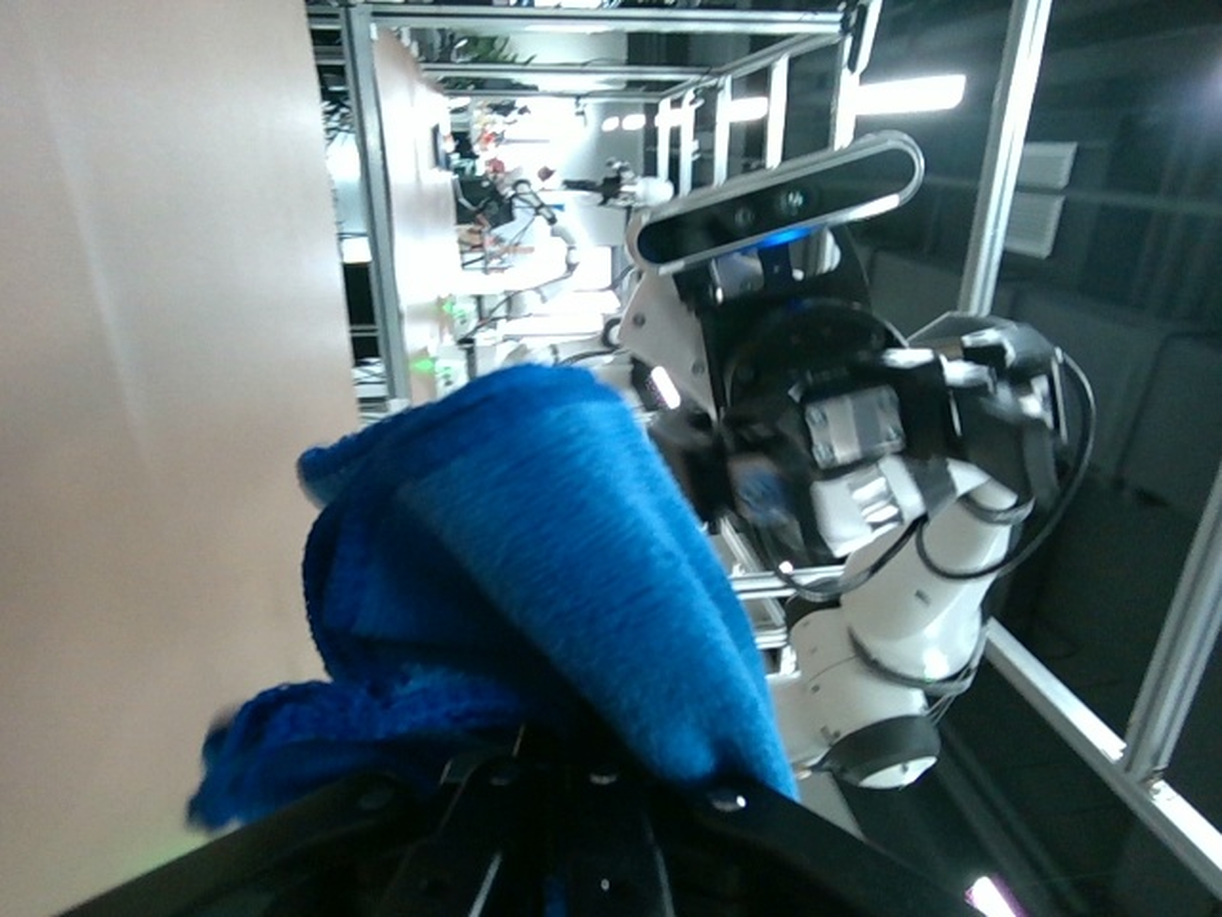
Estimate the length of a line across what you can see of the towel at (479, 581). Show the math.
True span ≈ 6.3 cm
Endpoints: (469, 384), (489, 746)
Span in the image = √((489 − 469)² + (746 − 384)²) = 363 px
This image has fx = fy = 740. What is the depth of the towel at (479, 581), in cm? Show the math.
Depth = focal length × true span / span in the image = 740 × 6.3 / 363 = 12.8 cm
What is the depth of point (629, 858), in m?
0.09
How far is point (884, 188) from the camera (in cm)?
26.9
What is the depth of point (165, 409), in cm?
55.8
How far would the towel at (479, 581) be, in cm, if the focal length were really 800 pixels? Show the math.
Depth = focal length × true span / span in the image = 800 × 6.3 / 363 = 13.9 cm
